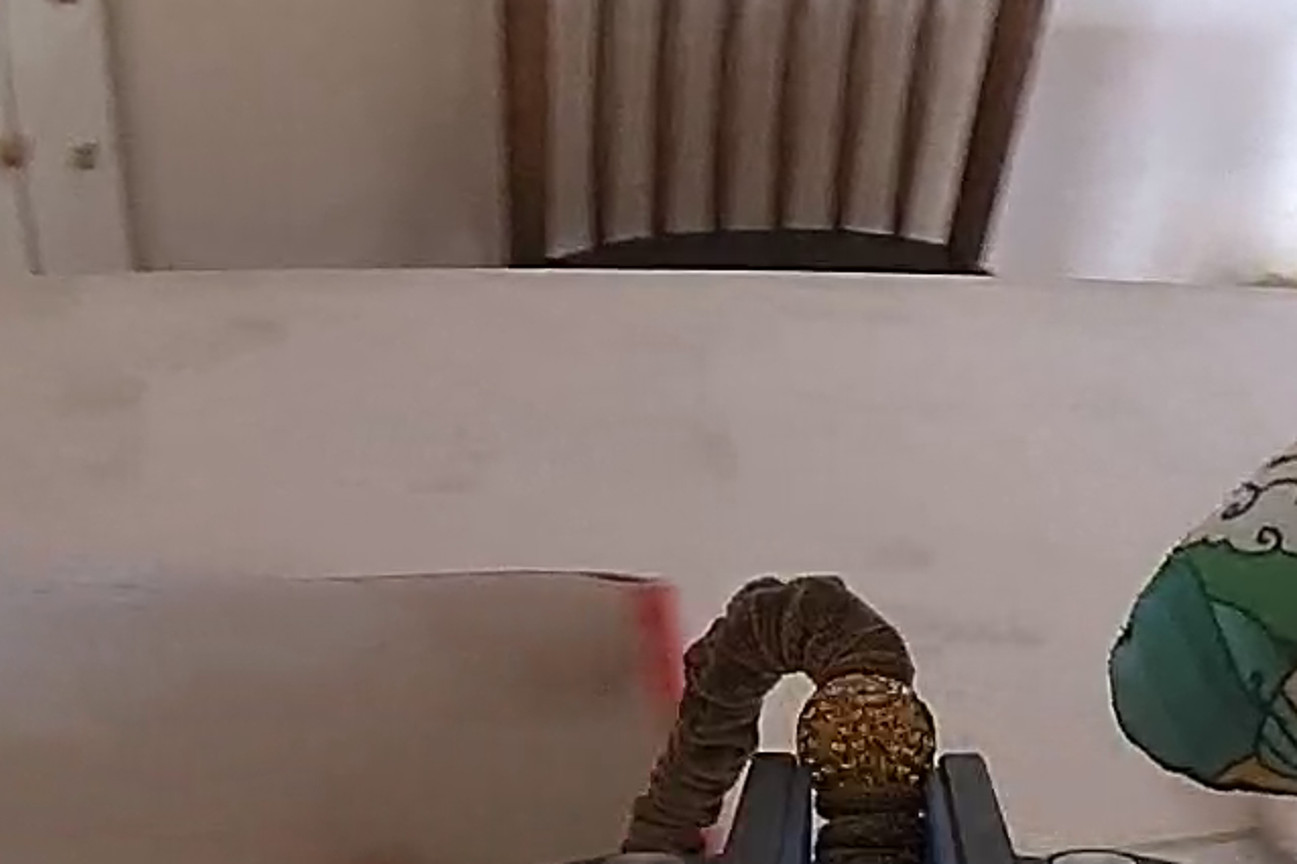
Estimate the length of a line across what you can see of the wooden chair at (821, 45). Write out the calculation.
Real size ≈ 44.1 cm
Edge pixels: (501, 41), (1036, 49)
Size in the image = √((1036 − 501)² + (49 − 41)²) = 535 px
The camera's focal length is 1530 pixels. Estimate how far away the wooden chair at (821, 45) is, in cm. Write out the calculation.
Depth = focal length × real size ÷ size in the image = 1530 × 44.1 ÷ 535 = 126.1 cm
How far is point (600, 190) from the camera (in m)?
1.26
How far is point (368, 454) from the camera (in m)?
0.53
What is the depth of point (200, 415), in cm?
53.5
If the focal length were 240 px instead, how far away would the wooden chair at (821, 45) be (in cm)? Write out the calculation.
Depth = focal length × real size ÷ size in the image = 240 × 44.1 ÷ 535 = 19.8 cm
